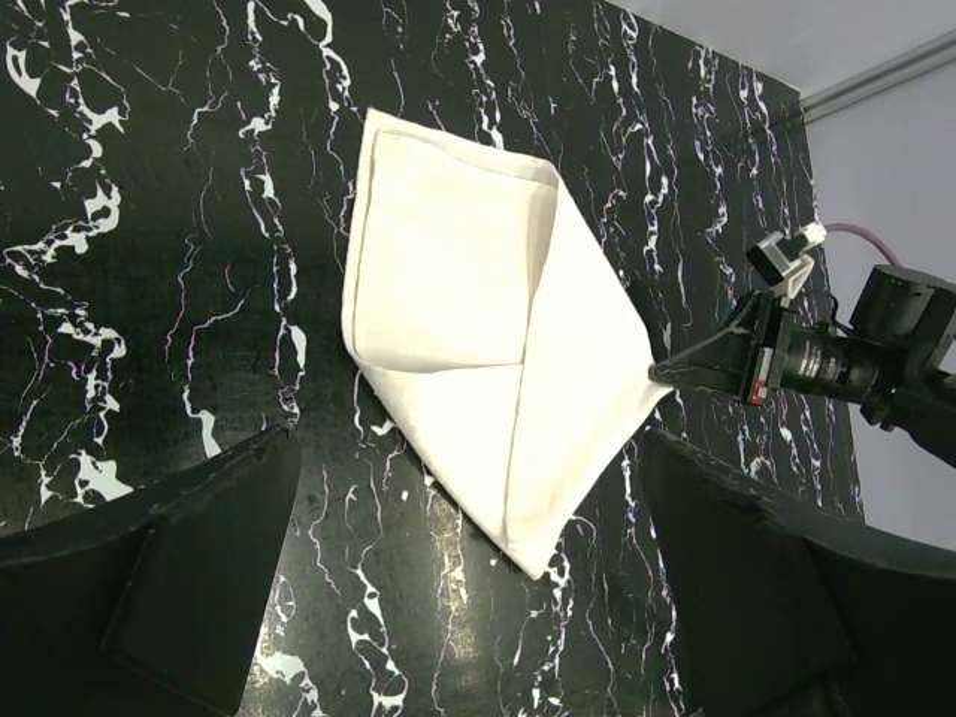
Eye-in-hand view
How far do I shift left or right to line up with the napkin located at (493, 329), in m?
That's 0.011m to the right.
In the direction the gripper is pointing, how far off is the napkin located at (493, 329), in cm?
Around 22.9cm to go.
